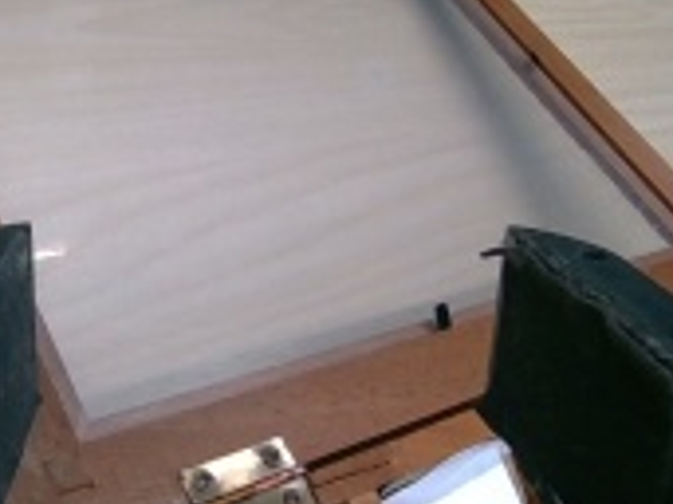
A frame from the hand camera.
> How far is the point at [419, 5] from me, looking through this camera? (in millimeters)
364 mm.
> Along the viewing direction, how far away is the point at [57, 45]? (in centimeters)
24.5 cm.
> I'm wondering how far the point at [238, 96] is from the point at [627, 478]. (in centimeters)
21.6 cm.
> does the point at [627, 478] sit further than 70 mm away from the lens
Yep.
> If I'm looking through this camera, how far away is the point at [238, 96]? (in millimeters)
278 mm.
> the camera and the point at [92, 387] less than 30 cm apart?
Yep.
